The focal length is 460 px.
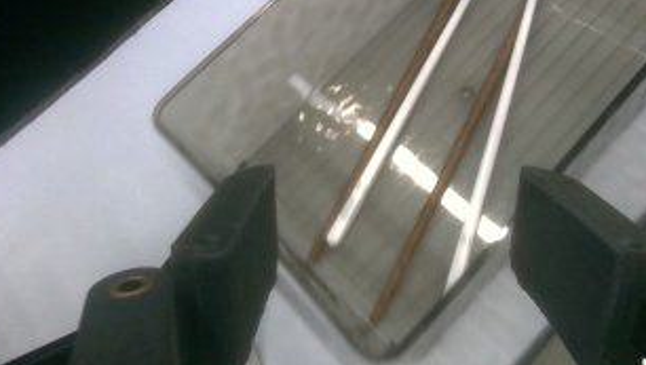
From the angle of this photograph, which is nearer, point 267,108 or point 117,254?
point 267,108

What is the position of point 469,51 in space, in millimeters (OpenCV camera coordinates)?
(87, -77, 263)

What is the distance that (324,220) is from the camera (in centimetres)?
25.2

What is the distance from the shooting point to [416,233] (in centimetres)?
23.3

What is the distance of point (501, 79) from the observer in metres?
0.249

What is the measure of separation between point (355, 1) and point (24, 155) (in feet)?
0.847

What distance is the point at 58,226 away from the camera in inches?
12.07

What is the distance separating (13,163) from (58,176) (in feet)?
0.142

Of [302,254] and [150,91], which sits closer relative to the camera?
[302,254]

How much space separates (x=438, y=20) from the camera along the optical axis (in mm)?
268

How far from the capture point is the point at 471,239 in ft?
0.735

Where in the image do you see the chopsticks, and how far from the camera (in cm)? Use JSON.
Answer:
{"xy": [471, 127], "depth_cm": 24.4}

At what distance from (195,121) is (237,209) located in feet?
0.543

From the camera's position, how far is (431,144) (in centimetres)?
24.8

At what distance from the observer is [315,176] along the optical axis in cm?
26.3

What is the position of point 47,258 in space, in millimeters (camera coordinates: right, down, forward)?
(-172, 47, 300)

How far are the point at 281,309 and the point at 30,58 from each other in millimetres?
1197

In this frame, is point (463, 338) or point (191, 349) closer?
point (191, 349)
